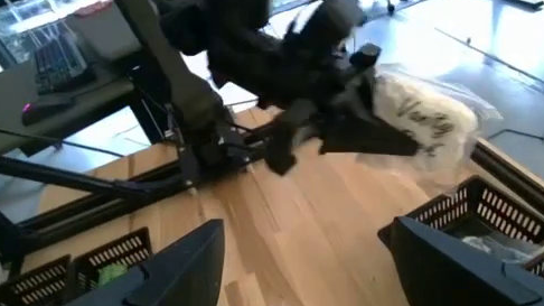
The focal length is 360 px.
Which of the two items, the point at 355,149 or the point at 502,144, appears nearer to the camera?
the point at 355,149

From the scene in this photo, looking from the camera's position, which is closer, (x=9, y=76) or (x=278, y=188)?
(x=278, y=188)

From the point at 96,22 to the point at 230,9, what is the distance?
96.2 centimetres

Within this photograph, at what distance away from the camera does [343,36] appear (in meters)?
0.28

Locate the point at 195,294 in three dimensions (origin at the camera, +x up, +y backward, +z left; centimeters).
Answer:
(-3.0, -7.6, 1.6)

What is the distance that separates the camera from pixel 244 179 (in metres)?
0.63

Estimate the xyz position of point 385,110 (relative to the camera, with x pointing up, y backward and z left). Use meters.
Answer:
(0.035, -0.299, -0.094)

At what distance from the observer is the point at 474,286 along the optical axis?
0.217 ft

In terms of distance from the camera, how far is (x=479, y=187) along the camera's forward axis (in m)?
0.44

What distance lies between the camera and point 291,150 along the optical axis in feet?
0.86

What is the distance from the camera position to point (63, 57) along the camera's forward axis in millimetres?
1078

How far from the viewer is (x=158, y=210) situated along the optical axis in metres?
0.62

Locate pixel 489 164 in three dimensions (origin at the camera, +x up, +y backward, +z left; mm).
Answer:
(-16, -505, -310)

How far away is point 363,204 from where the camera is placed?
0.52m

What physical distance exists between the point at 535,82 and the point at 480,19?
35.73 inches

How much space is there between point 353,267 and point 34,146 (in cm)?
76.2

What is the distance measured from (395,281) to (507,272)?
1.280ft

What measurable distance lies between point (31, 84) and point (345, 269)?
1010 mm

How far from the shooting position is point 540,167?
4.963ft

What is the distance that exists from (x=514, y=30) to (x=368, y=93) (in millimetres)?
2716

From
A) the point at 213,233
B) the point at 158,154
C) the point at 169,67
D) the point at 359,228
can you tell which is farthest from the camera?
the point at 158,154

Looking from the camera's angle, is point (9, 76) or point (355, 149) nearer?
point (355, 149)

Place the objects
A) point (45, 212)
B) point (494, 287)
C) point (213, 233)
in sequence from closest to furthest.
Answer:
point (494, 287) → point (213, 233) → point (45, 212)
